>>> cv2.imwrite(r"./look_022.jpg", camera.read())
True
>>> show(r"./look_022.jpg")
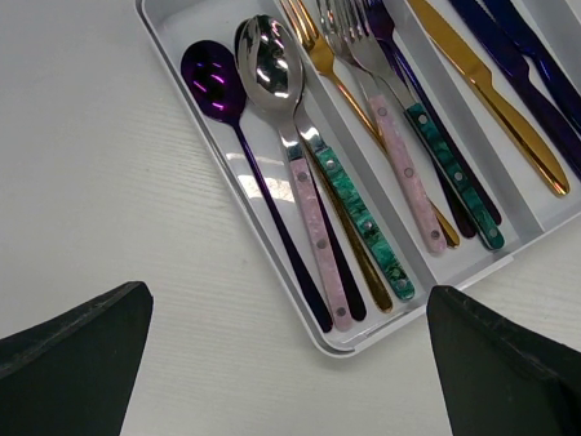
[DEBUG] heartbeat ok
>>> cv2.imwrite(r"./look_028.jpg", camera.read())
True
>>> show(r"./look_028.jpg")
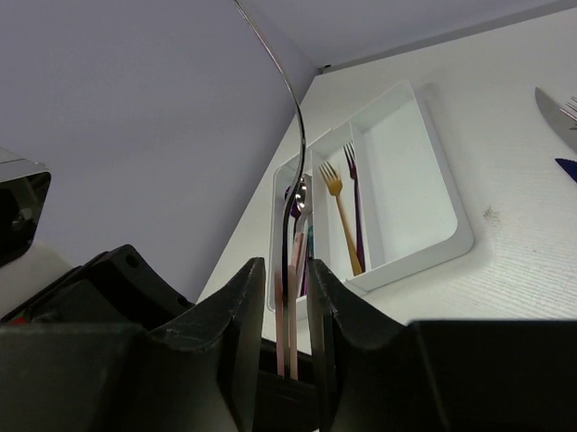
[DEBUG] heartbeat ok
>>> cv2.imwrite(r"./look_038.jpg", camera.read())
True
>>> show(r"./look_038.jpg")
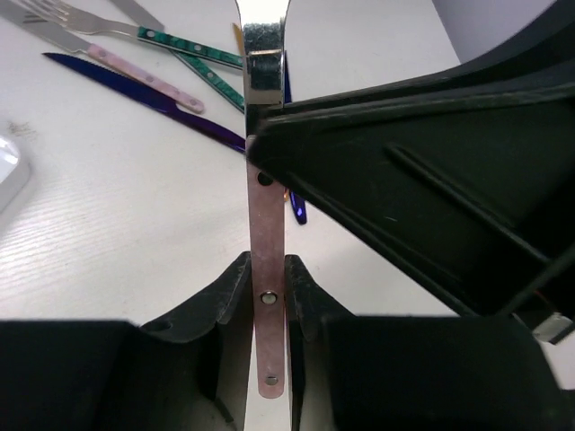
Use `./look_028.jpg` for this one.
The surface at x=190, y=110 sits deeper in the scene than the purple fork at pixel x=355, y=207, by 19.6 centimetres.
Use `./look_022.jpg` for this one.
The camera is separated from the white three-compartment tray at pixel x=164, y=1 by 34.6 centimetres.
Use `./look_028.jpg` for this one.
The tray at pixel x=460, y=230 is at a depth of 34.4 centimetres.
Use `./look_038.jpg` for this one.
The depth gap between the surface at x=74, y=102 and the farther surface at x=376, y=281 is 9.8 centimetres.
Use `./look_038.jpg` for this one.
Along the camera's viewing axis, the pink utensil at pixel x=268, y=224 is 11.7 centimetres out.
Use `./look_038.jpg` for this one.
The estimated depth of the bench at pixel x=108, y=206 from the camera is 30.8 centimetres.
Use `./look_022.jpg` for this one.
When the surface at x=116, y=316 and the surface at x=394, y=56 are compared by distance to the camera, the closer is the surface at x=116, y=316.
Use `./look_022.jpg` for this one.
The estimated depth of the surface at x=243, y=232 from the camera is 34.4 centimetres.
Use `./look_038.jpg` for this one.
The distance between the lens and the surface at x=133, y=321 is 29.8 centimetres.
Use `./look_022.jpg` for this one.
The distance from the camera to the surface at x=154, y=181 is 34.7 centimetres.
